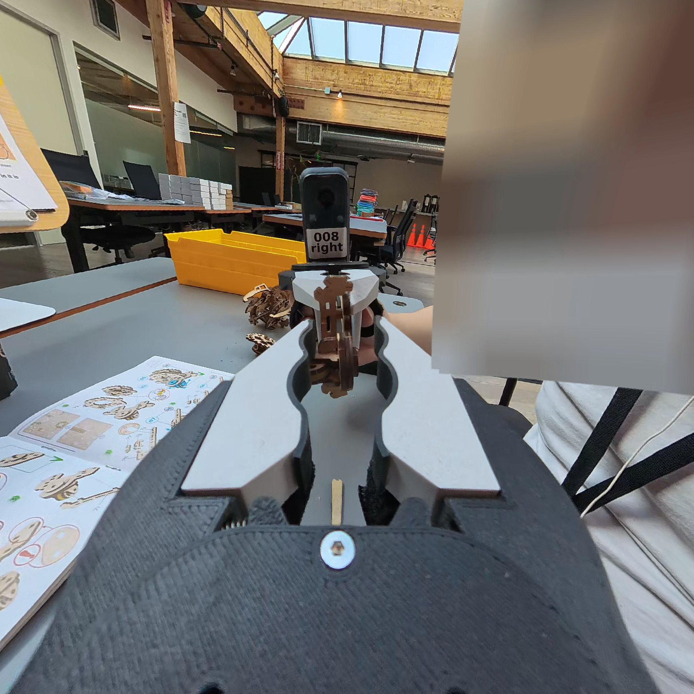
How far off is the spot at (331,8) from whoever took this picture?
About 324.2 cm.

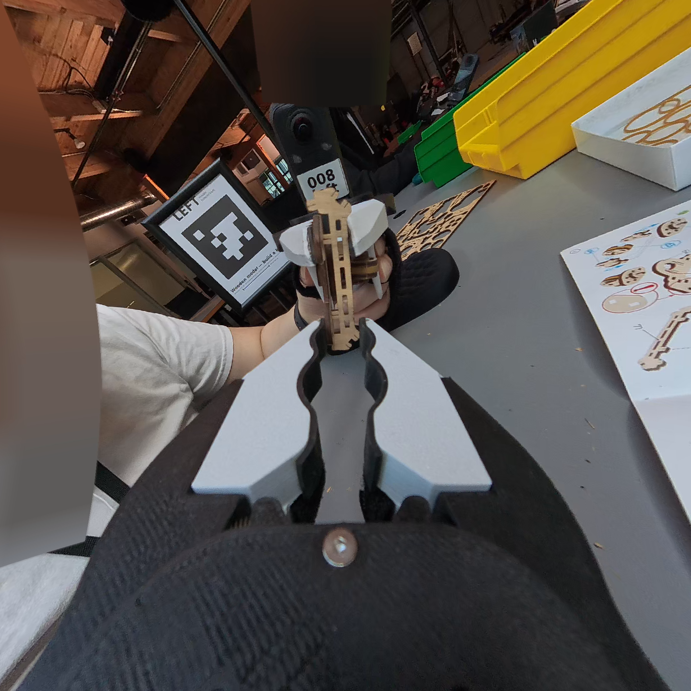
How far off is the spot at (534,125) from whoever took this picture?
About 33.5 cm.

